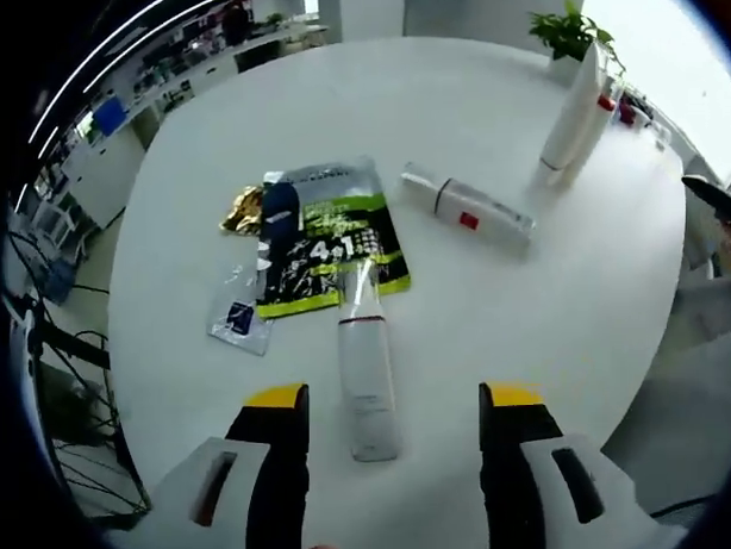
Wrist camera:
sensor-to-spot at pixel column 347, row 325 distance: 6 inches
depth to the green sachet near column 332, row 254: 8 inches
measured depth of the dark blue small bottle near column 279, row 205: 9 inches
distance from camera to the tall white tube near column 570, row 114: 5 inches
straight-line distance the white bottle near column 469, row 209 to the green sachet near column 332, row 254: 4 inches
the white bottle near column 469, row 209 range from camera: 7 inches
